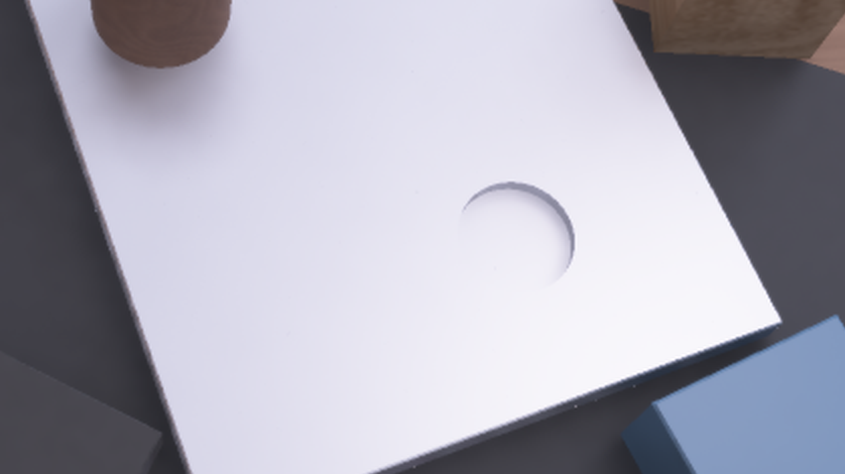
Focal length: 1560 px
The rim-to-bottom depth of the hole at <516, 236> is 0.2 inches.
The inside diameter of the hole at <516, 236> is 1.1 inches.
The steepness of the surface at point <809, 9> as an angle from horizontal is 90°.
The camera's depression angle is 67°.
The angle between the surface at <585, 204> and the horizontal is 0°.
